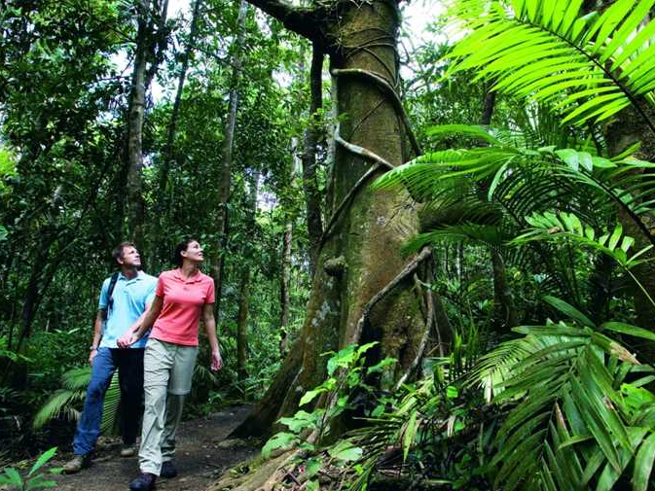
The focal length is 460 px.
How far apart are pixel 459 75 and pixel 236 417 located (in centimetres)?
486

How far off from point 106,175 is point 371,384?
5.77 m

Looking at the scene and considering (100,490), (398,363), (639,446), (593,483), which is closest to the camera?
(639,446)

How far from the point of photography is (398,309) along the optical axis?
295 cm

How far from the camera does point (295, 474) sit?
2.26 m

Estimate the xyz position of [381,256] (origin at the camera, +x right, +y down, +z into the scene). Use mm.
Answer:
(371, 71, 3177)

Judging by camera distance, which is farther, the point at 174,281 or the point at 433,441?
the point at 174,281

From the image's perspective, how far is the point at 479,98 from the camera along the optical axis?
5474mm

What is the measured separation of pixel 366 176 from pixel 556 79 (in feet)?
6.99

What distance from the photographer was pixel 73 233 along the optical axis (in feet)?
19.9

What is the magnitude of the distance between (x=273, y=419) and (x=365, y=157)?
2166 millimetres

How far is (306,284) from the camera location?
28.5ft

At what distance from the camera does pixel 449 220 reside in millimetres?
3054

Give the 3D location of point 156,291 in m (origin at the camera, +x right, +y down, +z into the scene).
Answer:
(-1.25, 0.33, 3.48)

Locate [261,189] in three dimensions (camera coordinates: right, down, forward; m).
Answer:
(-1.45, -1.26, 10.30)

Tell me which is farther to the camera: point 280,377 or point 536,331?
point 280,377

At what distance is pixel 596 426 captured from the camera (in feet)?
3.18

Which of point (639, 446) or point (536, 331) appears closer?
point (639, 446)

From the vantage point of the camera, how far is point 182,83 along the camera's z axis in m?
6.77

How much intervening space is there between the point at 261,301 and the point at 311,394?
44.2ft

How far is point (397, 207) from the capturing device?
3296 mm

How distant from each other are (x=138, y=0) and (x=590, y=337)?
711 centimetres

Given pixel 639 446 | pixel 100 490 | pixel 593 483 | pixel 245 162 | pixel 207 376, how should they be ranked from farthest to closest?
1. pixel 245 162
2. pixel 207 376
3. pixel 100 490
4. pixel 593 483
5. pixel 639 446
